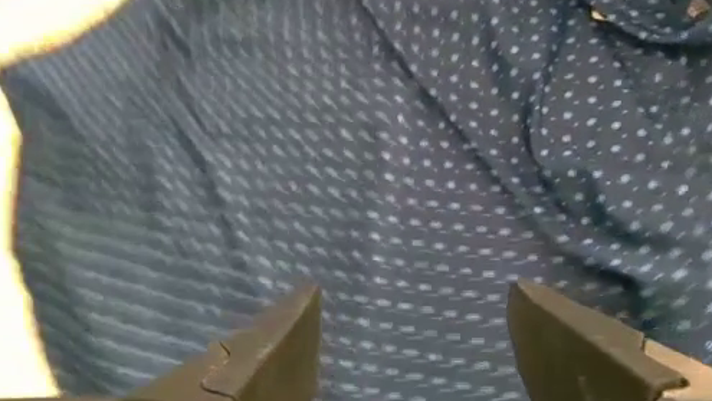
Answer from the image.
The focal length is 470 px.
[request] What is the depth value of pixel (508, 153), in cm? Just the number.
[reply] 32.1
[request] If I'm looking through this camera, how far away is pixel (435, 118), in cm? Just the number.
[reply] 34.4
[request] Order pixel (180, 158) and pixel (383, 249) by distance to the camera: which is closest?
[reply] pixel (383, 249)
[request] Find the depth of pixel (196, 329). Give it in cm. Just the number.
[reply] 35.0
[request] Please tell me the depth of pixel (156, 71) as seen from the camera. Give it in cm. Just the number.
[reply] 42.9
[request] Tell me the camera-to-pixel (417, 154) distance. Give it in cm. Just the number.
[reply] 33.5
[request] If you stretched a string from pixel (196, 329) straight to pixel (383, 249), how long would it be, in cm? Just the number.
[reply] 15.5
